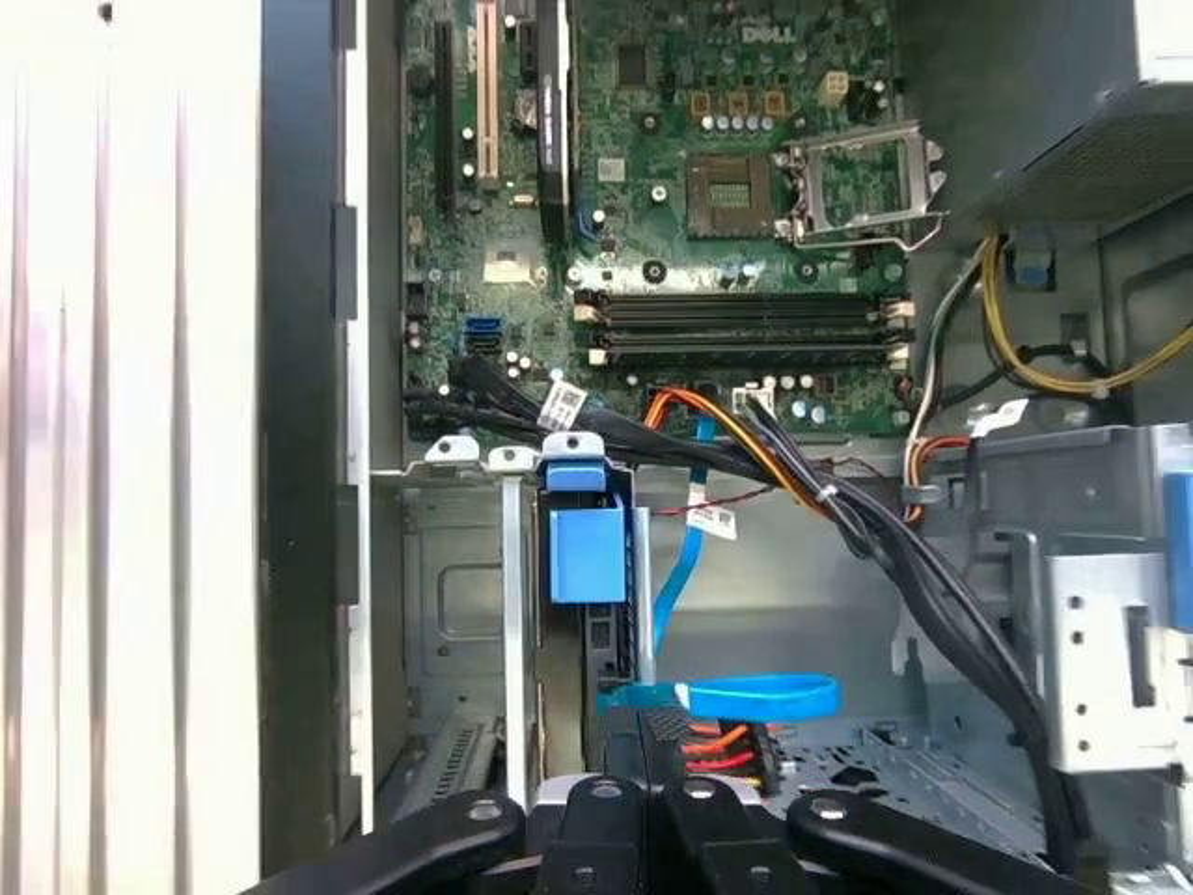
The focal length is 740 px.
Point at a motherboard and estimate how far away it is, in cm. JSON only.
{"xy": [623, 234], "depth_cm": 35.9}
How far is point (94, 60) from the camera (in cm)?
37.5
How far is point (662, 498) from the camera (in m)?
0.312
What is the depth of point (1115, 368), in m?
0.367
